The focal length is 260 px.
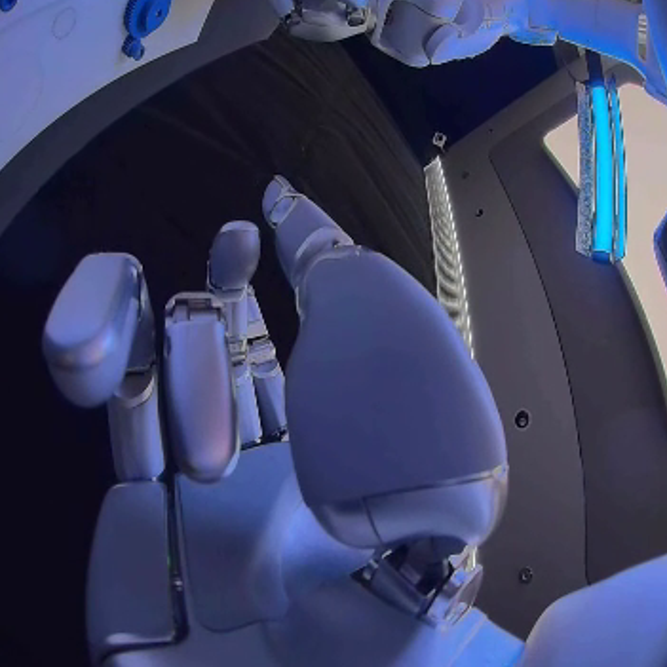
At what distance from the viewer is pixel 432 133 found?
2.479 metres

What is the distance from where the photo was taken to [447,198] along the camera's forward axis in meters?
2.279

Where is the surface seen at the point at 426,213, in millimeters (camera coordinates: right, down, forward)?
(949, -928, 2364)

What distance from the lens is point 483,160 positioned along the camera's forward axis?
6.706 feet

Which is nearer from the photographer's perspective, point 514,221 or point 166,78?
point 166,78

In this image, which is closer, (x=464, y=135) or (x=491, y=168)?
(x=491, y=168)

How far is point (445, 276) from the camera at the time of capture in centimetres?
195.5

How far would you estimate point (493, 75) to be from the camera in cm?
185.0

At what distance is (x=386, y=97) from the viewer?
2.332 metres

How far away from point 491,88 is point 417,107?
866mm

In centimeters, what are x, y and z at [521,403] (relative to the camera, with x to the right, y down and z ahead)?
(103.2, 33.4, 120.7)

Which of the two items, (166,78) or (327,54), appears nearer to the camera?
(166,78)

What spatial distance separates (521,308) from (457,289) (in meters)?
0.526

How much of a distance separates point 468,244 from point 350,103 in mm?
1311

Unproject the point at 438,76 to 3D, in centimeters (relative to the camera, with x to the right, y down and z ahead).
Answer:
(119.5, -212.3, 206.1)

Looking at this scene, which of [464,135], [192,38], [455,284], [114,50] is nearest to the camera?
[114,50]

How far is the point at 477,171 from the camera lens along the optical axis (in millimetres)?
2063

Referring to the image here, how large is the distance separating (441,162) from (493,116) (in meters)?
0.751

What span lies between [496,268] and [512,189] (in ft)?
2.113

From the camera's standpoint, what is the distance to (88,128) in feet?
0.598

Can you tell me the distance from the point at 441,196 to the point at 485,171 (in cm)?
49.6

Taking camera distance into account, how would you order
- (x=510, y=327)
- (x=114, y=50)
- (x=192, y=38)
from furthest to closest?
(x=510, y=327)
(x=192, y=38)
(x=114, y=50)

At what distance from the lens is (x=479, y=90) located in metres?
2.006
